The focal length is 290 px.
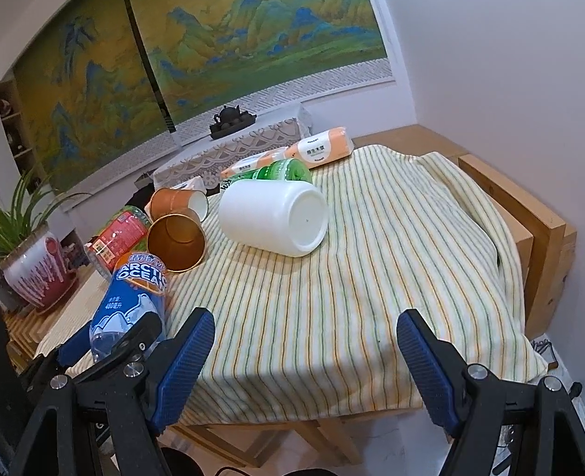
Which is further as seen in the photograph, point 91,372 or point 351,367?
point 351,367

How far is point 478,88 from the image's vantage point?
2.679ft

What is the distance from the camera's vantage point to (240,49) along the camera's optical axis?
1.48 meters

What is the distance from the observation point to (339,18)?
134.5 cm

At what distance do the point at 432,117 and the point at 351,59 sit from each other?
0.61 meters

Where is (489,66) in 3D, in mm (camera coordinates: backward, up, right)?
(-682, 596, 676)

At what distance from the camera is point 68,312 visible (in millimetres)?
347

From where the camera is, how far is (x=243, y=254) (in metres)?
0.32

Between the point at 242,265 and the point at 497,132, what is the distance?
105.0 cm

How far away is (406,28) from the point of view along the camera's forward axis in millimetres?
1190

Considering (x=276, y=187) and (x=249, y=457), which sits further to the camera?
(x=249, y=457)

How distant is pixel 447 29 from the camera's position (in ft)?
2.69

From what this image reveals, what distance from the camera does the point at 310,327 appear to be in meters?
0.20

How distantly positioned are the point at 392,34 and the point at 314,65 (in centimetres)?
54.3

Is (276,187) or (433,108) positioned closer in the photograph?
(276,187)

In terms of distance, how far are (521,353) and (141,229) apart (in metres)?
0.44

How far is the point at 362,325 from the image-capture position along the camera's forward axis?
0.18 m

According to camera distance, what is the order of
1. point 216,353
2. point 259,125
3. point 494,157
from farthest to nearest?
point 259,125 > point 494,157 > point 216,353

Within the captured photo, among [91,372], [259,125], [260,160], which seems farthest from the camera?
[259,125]

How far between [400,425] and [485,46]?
1.27 meters

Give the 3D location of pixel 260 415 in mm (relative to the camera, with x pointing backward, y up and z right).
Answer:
(-210, -151, -29)

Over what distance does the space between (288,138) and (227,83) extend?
0.87 metres

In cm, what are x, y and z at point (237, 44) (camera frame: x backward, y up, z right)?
(-145.8, 119.2, -35.4)
